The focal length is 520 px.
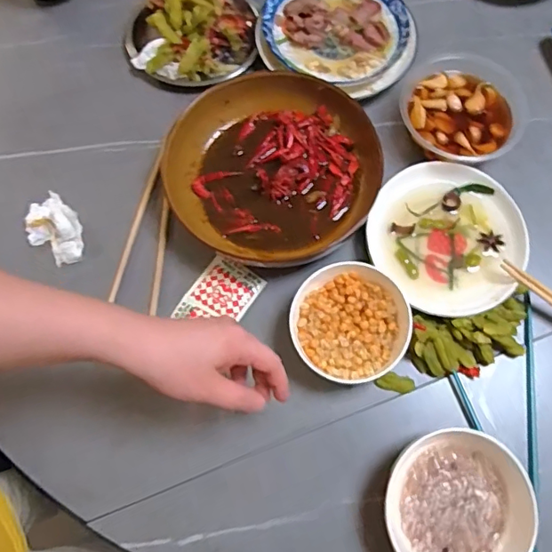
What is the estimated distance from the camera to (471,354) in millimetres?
526

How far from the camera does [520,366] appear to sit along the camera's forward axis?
531mm

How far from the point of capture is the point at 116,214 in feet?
2.057

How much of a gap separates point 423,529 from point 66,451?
0.352 m

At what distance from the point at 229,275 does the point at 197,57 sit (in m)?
0.285

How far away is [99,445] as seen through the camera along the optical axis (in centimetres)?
55.5

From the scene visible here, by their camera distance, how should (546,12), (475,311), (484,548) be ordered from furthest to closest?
(546,12)
(475,311)
(484,548)

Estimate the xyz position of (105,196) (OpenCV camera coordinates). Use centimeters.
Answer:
(-19.5, -9.7, 63.8)

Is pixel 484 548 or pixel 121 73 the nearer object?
pixel 484 548

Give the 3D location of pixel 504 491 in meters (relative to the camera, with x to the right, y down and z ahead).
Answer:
(0.215, 0.201, 0.473)

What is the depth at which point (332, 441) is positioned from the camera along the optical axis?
20.75 inches

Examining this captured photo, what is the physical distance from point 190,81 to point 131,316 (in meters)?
0.385

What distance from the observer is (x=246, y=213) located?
0.583 meters

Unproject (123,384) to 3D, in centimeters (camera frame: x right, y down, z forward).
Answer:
(-15.2, 10.9, 56.9)

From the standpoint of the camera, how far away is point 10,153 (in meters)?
0.658

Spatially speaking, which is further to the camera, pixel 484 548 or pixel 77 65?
pixel 77 65

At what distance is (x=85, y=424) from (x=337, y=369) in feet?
0.849

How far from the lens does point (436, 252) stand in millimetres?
561

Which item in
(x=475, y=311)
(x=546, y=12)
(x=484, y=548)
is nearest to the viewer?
(x=484, y=548)

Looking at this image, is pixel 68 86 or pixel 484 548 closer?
pixel 484 548

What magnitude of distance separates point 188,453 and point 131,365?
7.69 inches

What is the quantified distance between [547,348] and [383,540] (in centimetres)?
25.8

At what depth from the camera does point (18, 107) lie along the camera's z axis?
2.234 ft
